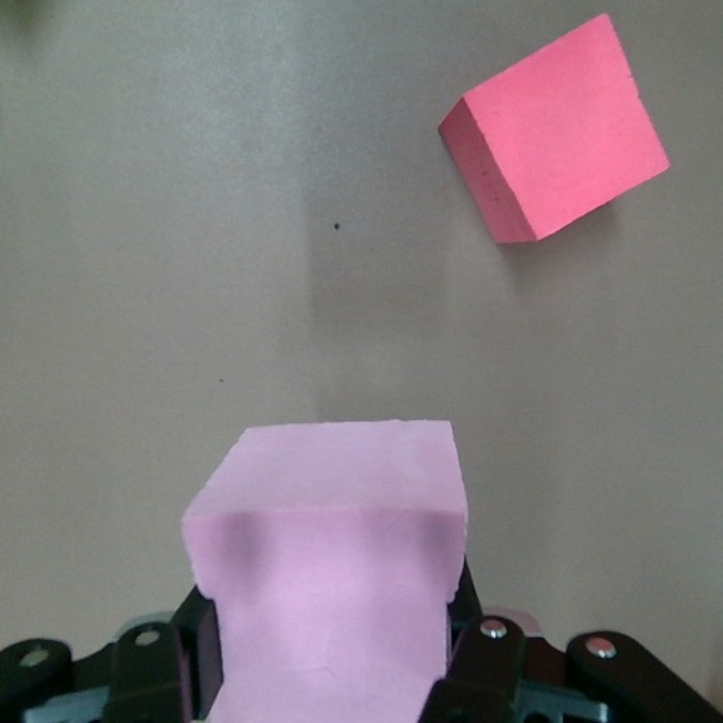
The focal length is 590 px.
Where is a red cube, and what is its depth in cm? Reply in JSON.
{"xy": [555, 130], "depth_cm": 21.4}
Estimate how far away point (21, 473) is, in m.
0.288
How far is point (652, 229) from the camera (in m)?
0.283
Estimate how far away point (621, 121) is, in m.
0.215
